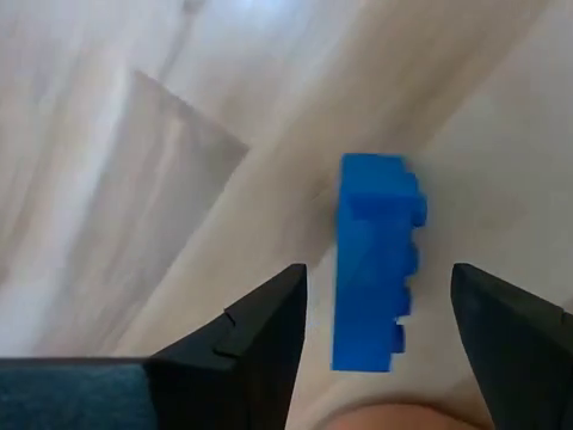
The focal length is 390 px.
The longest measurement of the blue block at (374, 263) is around 66 millimetres.
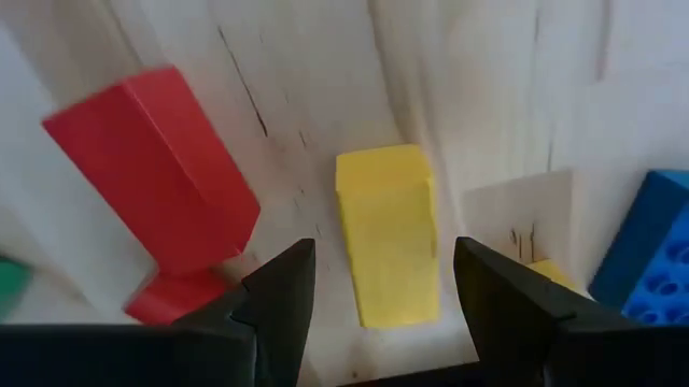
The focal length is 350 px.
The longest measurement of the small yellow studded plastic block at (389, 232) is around 65 millimetres.
